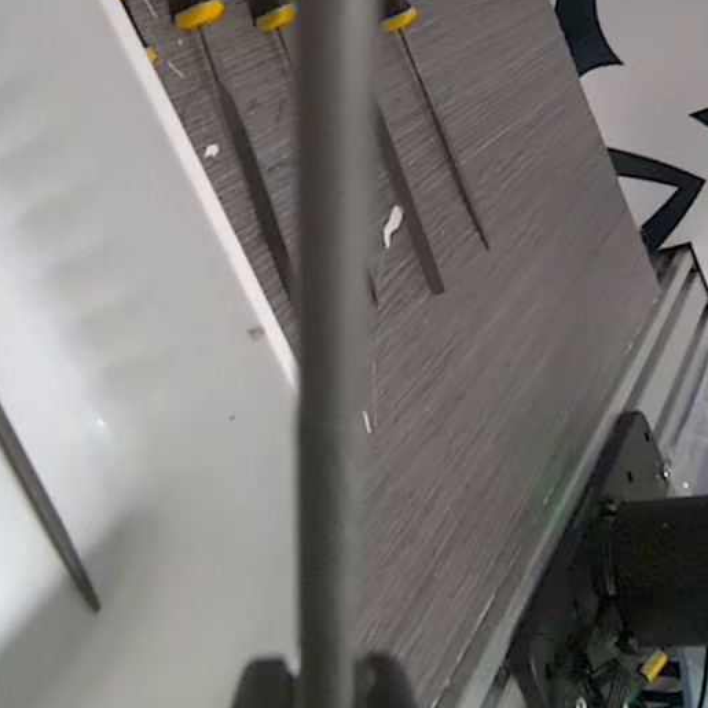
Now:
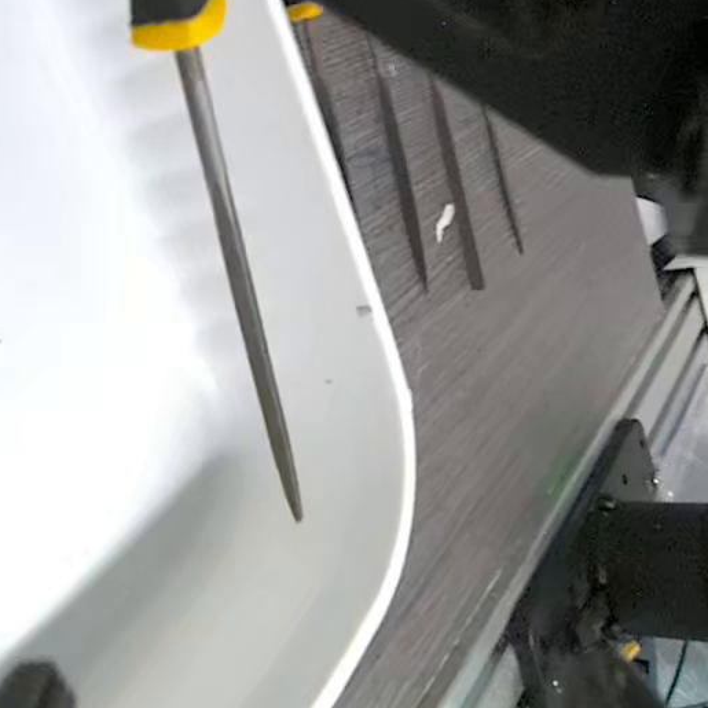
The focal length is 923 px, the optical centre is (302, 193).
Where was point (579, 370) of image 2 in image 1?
[568, 365]
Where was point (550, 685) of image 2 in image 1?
out of view
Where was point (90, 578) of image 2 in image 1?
out of view
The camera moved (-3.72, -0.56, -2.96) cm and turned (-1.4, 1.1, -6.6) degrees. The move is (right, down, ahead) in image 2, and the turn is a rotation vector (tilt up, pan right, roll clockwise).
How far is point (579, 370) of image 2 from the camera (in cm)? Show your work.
In image 1: (568, 365)
Lens distortion: small, but non-square pixels can throw off triangulation
Depth by eye ≈ 55.5 cm
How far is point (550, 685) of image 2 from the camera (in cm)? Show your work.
In image 1: out of view, so can't triangulate
Depth by eye ≈ 43.4 cm
